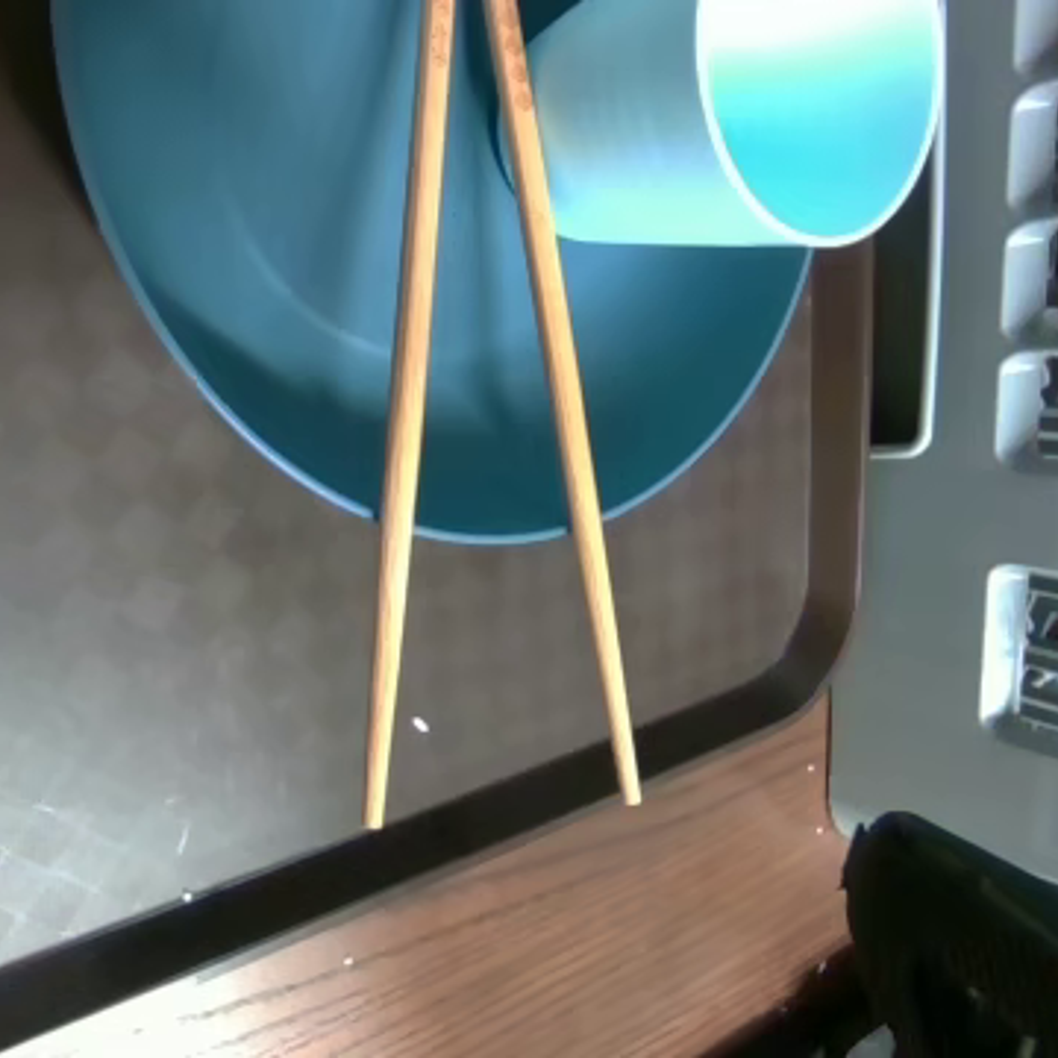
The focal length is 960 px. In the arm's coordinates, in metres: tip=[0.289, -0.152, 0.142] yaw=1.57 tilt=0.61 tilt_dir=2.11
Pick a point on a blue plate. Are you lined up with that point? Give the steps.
Blue plate: pixel (239, 98)
Where the gripper would land if lowered vertically: (58, 587)
Error right in the picture ≈ 0.045 m
Error up in the picture ≈ 0.114 m
Picture right, in the arm's axes = (cos(yaw), sin(yaw)) = (cos(1.57), sin(1.57)) = (0.001, 1.000)
Picture up, in the arm's axes = (-sin(yaw), cos(yaw)) = (-1.000, 0.001)
Move = error right × picture right + error up × picture up = 0.045 × (0.001, 1.000) + 0.114 × (-1.000, 0.001) = (-0.114, 0.045) m
Target = tip + move = (0.289, -0.152) + (-0.114, 0.045) = (0.175, -0.107) m
Distance to move = √((-0.114)² + 0.045²) = 0.123 m
Lined up (within 0.02 m)? 0.123 ≥ 0.02, so no
